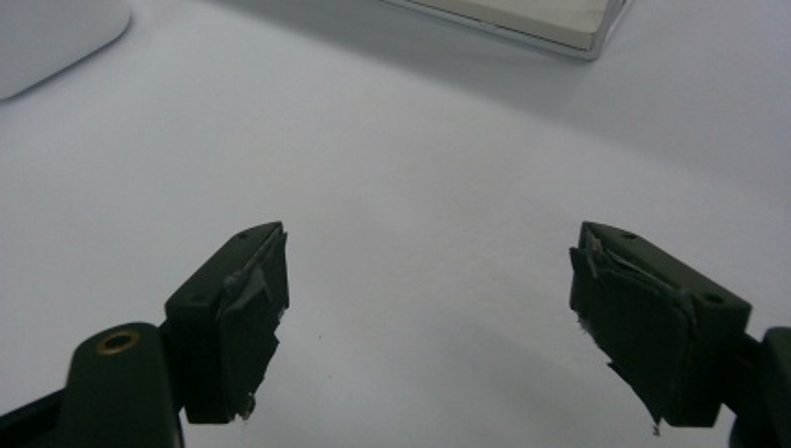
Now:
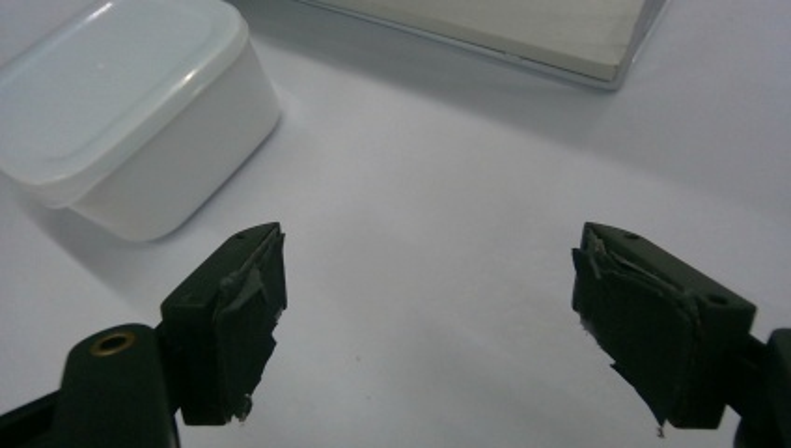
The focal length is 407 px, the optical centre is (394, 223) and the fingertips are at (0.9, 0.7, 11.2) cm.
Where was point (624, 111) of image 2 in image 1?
[601, 83]
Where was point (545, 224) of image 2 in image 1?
[525, 206]
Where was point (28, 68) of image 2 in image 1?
out of view
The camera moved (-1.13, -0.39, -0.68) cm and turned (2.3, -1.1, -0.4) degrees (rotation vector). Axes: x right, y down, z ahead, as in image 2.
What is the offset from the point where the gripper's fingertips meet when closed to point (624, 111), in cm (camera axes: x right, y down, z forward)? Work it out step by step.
Same point in image 1: (601, 83)
Lens distortion: small
Corrected for the turn = (601, 83) rotated by (-2.3, 1.1, 0.4) degrees = (609, 101)
Shift in x = 609 − 624 = -15 px
Pixels from centre = 609 − 394 = 215 px
Depth = (focal length × move right − pixels from centre × move ahead) / shift = (407 × (-1.13) − 215 × (-0.68)) / (-15) = (-459.91 − (-146.2)) / (-15) = -313.71 / (-15) = 20.9 cm
Right of the camera = (x − centre x) × depth / focal length = (624 − 394) × 20.9 / 407 = 11.8 cm
Down from the camera = (y − centre y) × depth / focal length = (111 − 223) × 20.9 / 407 = -5.8 cm
From the fingertips = (right, down, depth) − fingertips = (11.8, -5.8, 20.9) − (0.9, 0.7, 11.2) = (10.9, -6.5, 9.7) cm
Between the fingers? no
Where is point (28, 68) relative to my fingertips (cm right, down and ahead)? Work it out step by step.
Same point in image 1: out of view, so can't triangulate
Estimated depth ≈ 20.1 cm
Right of the camera = (x − centre x) × depth / focal length = (28 − 394) × 20.1 / 407 = -18.1 cm
Down from the camera = (y − centre y) × depth / focal length = (68 − 223) × 20.1 / 407 = -7.7 cm
From the fingertips = (right, down, depth) − fingertips = (-18.1, -7.7, 20.1) − (0.9, 0.7, 11.2) = (-19.0, -8.4, 8.9) cm
Between the fingers? no
